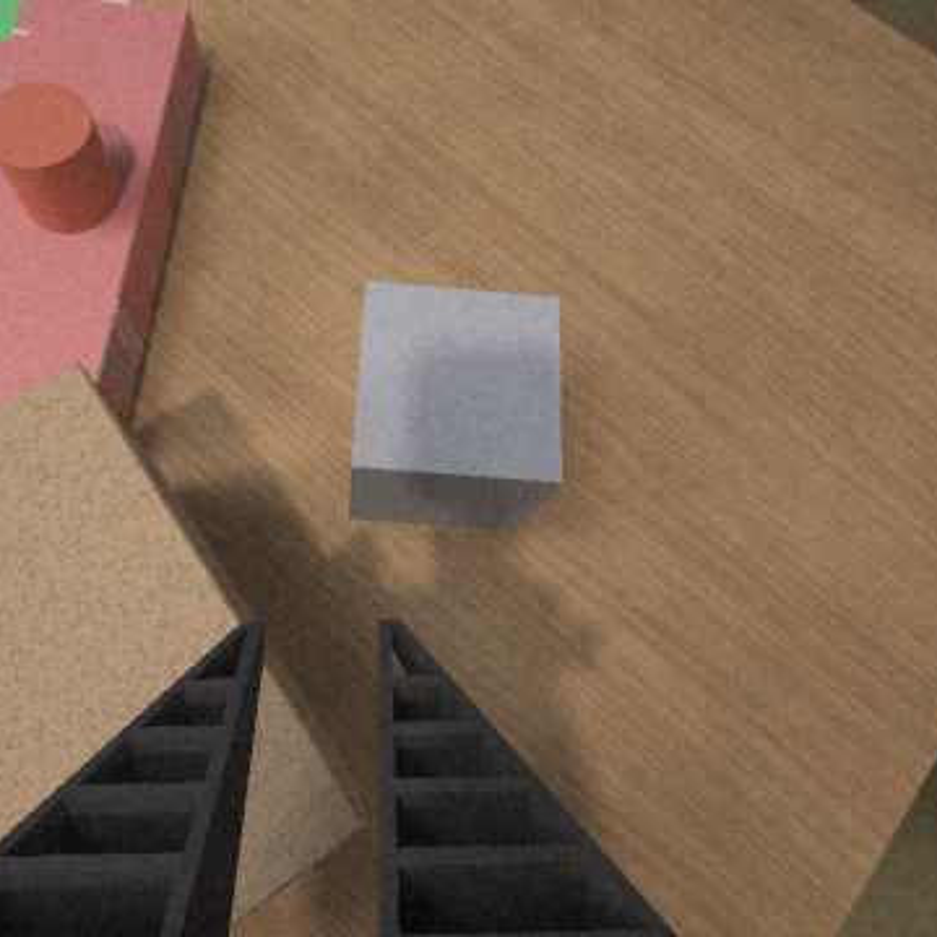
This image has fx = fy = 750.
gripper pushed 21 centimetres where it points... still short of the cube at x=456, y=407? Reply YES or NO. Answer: NO
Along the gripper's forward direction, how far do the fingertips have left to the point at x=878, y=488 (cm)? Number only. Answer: 13.9
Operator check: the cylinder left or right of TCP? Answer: left
